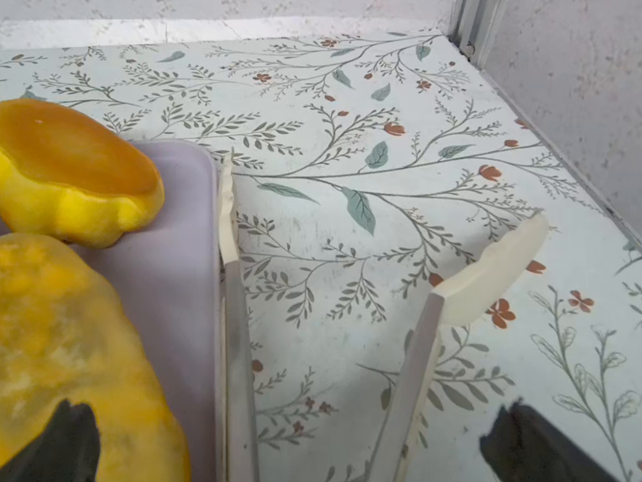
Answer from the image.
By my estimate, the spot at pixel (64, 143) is twenty centimetres from the camera.
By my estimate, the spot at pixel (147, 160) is twenty-two centimetres from the camera.
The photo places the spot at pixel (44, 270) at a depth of sixteen centimetres.
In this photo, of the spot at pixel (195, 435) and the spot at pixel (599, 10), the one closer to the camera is the spot at pixel (195, 435).
